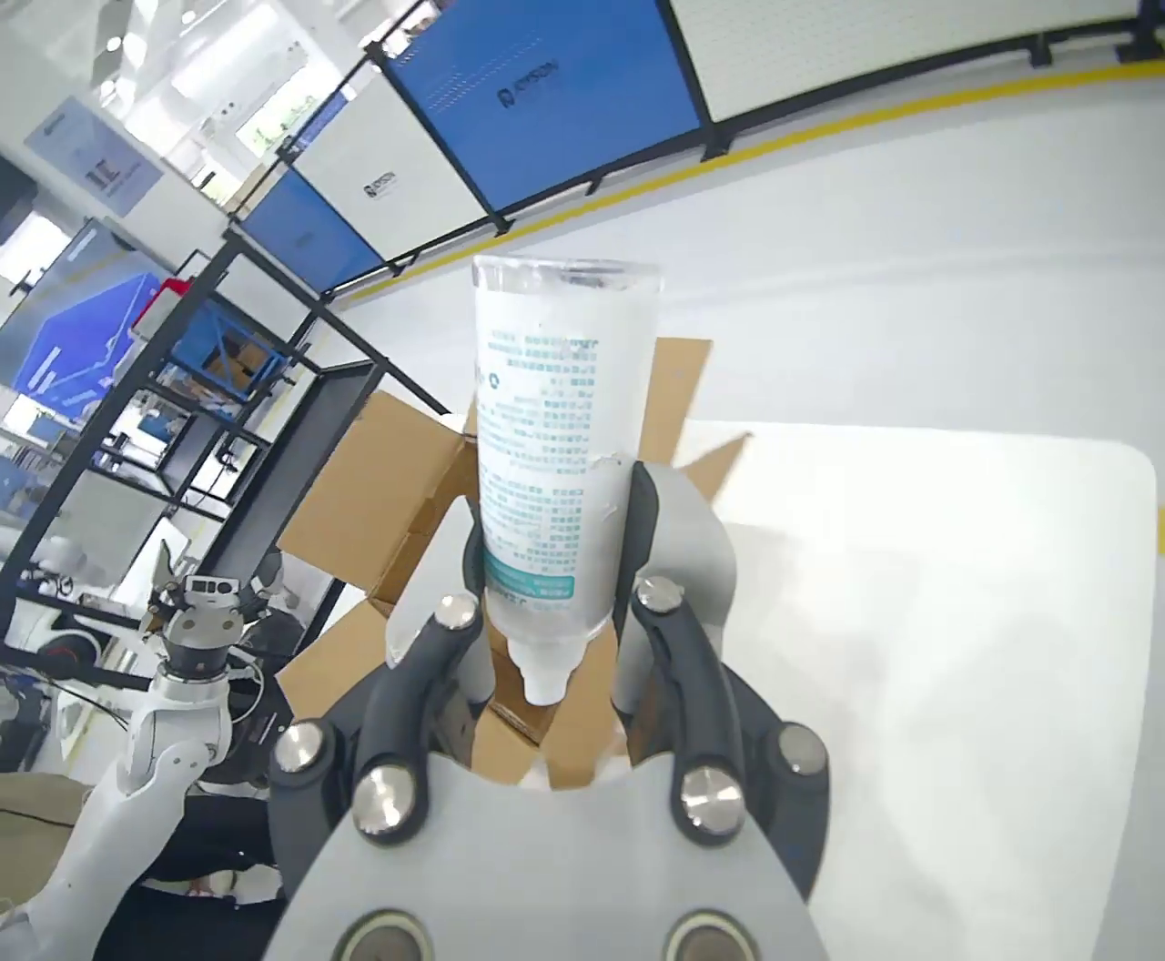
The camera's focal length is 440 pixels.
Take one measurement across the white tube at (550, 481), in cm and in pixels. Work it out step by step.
Real span ≈ 3.4 cm
Opposite edges: (480, 479), (629, 485)
Span in pixels = √((629 - 480)² + (485 - 479)²) = 149 px
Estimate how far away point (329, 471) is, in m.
0.530
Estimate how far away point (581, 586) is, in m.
0.106
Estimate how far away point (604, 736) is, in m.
0.350
